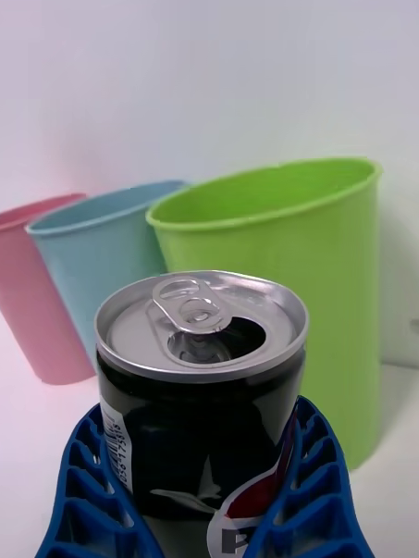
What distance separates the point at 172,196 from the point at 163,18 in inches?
7.04

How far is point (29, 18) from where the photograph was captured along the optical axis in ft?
1.391

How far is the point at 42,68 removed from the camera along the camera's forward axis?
0.451 meters

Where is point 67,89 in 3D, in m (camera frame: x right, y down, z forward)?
(-0.176, -0.236, 0.444)

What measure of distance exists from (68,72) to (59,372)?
0.378 m

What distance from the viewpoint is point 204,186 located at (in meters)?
0.336

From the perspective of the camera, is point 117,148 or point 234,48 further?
point 117,148

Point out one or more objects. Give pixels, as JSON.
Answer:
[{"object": "can", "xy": [200, 397]}]

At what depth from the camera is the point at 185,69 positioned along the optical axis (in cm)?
35.4

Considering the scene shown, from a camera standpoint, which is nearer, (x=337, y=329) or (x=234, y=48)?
(x=337, y=329)

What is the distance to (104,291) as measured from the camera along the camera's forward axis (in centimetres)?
31.8

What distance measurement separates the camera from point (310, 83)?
302 mm

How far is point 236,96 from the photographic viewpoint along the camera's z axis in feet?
1.114

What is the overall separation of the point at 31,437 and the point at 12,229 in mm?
235

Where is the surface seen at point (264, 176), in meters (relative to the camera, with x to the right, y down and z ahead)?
(0.050, -0.094, 0.335)

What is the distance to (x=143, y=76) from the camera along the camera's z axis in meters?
0.381

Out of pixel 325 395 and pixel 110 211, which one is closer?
pixel 325 395

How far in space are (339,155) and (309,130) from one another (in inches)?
1.36
